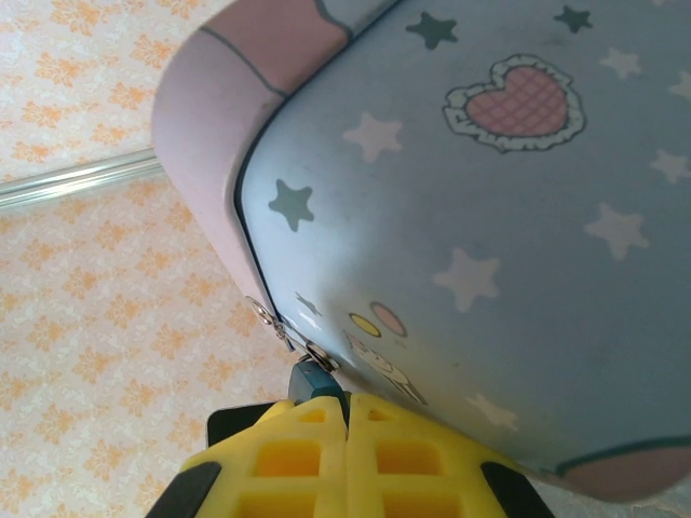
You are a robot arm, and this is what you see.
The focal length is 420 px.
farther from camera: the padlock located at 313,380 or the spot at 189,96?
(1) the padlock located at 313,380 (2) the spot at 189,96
(1)
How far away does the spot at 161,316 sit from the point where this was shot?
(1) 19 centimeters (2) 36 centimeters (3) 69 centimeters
(3)
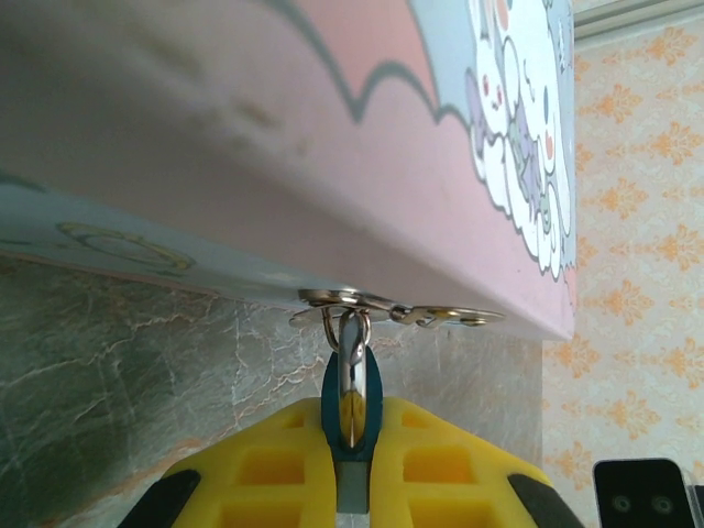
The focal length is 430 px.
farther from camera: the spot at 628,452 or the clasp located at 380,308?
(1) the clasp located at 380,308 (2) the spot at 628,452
(2)
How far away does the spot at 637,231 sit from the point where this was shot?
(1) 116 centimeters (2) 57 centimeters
(2)
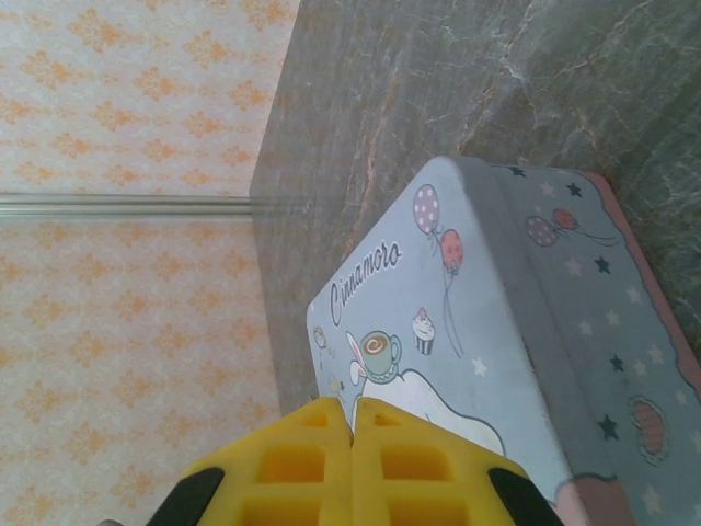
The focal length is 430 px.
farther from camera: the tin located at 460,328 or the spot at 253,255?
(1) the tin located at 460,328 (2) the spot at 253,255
(2)
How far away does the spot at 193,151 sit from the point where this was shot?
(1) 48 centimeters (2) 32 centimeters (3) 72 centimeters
(3)
